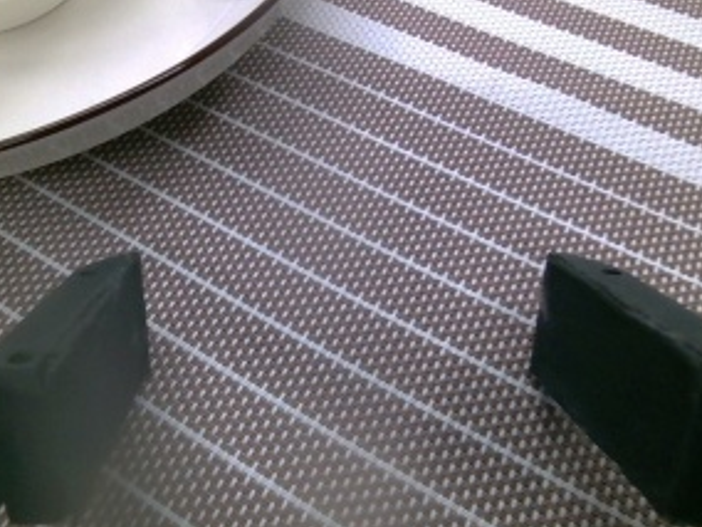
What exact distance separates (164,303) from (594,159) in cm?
10.3

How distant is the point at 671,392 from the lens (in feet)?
0.229

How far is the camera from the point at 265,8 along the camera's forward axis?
0.099 m

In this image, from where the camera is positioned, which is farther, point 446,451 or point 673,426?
point 446,451

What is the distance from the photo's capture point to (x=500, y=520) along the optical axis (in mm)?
96

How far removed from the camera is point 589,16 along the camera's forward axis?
15.3 centimetres

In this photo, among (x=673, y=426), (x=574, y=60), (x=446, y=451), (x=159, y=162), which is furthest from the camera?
(x=574, y=60)

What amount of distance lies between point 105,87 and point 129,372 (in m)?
0.073

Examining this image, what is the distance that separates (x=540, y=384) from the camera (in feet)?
0.350

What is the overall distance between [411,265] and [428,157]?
0.095 ft

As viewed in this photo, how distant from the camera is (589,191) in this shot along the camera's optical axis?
0.127m

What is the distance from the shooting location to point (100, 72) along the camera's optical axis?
0.122 metres

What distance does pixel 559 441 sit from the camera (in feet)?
0.336

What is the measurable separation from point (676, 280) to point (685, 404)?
0.196ft

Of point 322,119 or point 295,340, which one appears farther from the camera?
point 322,119

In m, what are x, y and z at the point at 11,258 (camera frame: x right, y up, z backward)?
(-0.072, 0.001, -0.107)

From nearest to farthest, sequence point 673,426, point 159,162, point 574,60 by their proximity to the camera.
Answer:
point 673,426 → point 159,162 → point 574,60

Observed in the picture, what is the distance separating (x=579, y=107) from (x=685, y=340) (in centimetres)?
8.5

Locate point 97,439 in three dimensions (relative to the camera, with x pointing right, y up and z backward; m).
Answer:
(-0.034, -0.024, -0.069)

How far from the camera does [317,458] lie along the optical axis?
9.7cm

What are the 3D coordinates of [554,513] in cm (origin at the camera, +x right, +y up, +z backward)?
(3.5, -4.3, -9.7)

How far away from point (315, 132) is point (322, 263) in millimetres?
35

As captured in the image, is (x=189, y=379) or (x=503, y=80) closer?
(x=189, y=379)
